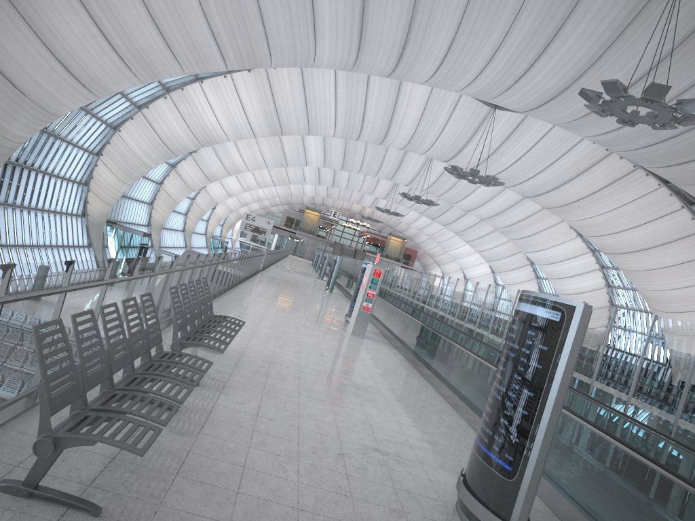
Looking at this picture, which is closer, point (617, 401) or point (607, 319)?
point (617, 401)

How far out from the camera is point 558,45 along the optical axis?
2443 centimetres

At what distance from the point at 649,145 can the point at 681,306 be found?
22748 millimetres

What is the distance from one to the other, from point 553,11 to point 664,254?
28.3m

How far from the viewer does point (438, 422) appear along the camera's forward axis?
8.00 metres

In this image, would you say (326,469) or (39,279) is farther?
(326,469)

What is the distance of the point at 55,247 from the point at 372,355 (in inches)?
1265

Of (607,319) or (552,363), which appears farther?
(607,319)

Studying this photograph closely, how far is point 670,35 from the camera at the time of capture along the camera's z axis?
2271 cm

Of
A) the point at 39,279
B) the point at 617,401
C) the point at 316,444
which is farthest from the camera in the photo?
the point at 617,401

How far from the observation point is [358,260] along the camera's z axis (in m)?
47.3

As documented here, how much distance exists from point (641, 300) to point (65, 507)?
2414 inches

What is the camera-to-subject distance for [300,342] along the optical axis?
11.1 m

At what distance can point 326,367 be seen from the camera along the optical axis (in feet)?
31.0

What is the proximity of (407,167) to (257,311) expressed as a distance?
162 ft

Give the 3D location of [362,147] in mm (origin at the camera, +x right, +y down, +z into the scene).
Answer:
(1509, -11166, 59473)

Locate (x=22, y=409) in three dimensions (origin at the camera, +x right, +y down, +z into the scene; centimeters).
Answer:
(-226, 103, 418)

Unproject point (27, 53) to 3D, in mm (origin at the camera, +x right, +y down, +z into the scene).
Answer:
(-12674, -8212, 23838)

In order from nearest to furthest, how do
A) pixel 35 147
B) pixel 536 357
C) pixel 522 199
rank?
pixel 536 357, pixel 35 147, pixel 522 199

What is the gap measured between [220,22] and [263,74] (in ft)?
48.3

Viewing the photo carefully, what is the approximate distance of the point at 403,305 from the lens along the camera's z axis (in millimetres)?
22713

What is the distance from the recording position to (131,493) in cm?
351

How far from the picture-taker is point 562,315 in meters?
4.28
